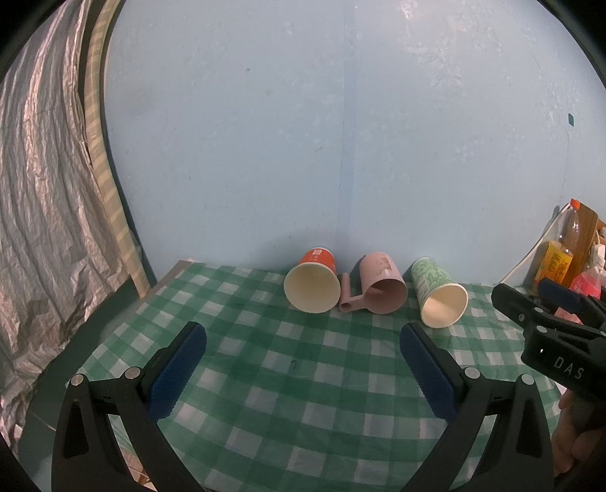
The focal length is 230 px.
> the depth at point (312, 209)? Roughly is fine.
408 mm
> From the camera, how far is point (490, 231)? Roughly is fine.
366 mm
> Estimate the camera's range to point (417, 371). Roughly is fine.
84 mm
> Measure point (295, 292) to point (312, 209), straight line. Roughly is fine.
149 mm
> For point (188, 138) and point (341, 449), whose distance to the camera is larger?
point (188, 138)
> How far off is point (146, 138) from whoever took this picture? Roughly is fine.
370 mm
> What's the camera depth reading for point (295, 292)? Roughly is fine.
362 mm
